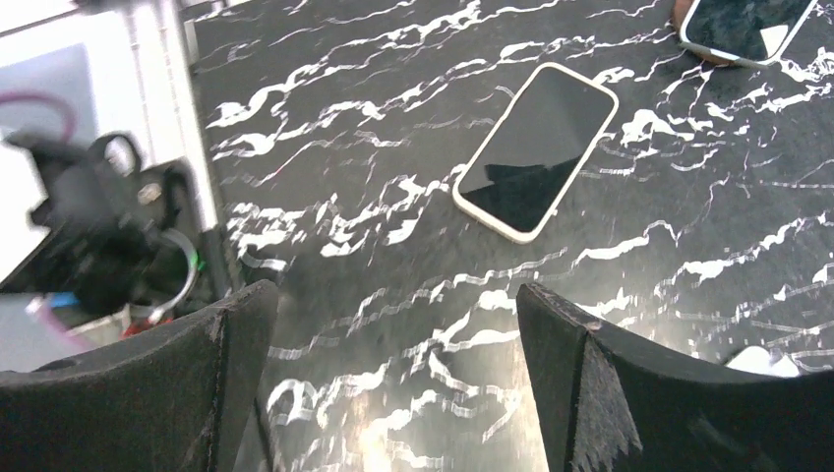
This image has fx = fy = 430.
Tell me how wide the flat phone is. I need it in centimetres. Number only.
7.9
How far does the camera sit from the flat phone in centimetres? Number only.
34.8
